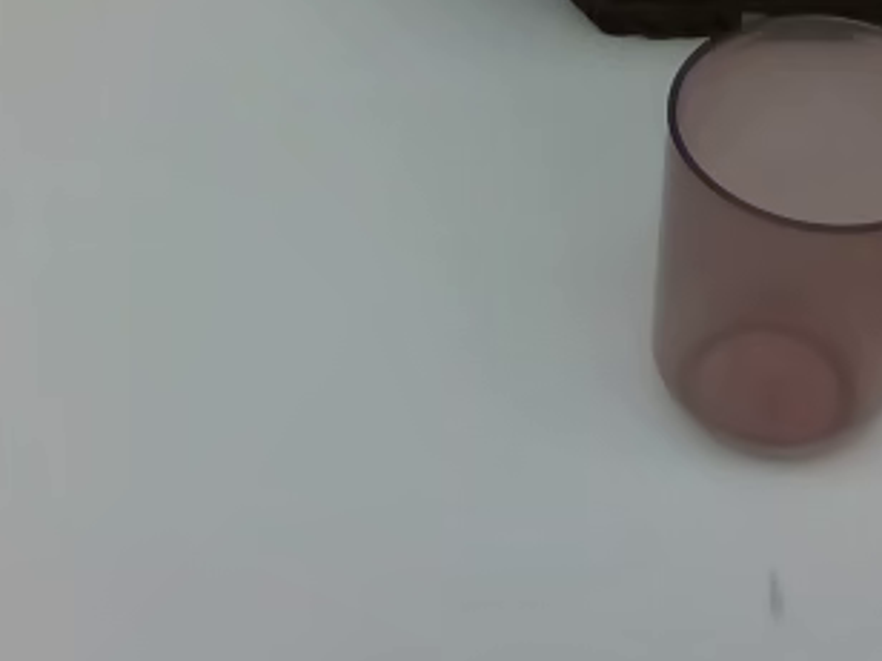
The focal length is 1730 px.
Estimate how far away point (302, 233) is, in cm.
48.7
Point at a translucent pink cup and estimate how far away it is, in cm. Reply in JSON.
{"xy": [814, 233], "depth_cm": 36.3}
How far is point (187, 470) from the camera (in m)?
0.44
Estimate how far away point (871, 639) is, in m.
0.41
